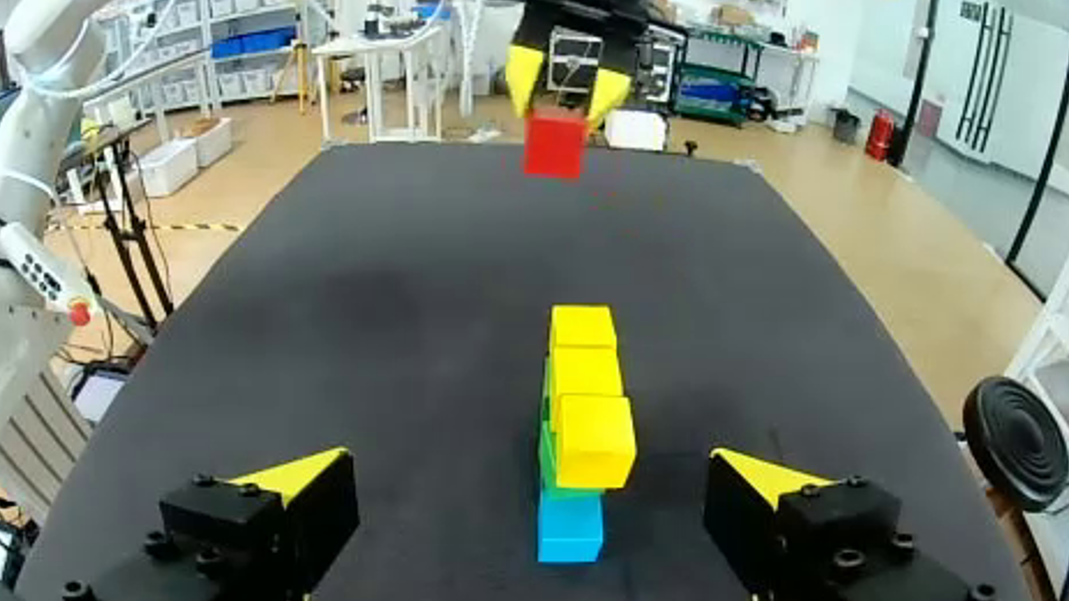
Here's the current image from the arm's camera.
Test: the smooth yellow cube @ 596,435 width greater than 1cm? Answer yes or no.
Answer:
yes
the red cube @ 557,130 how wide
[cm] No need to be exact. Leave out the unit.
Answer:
3
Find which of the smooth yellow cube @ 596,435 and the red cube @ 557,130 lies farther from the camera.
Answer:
red cube
